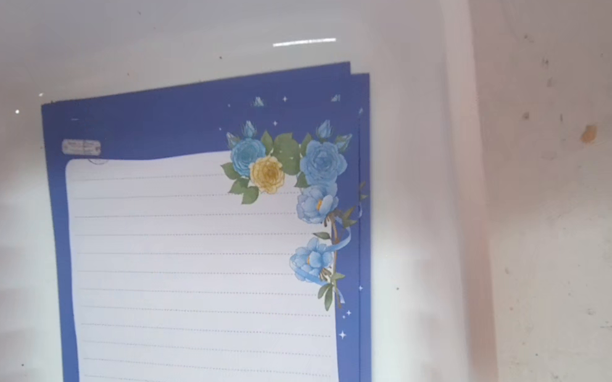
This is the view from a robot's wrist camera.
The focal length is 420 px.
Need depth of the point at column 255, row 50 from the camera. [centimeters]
21.4cm
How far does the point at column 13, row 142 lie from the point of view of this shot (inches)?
9.3in
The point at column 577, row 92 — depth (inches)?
7.4in
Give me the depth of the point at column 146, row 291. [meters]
0.221m
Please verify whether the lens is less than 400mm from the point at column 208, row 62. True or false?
true
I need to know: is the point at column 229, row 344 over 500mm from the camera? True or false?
false
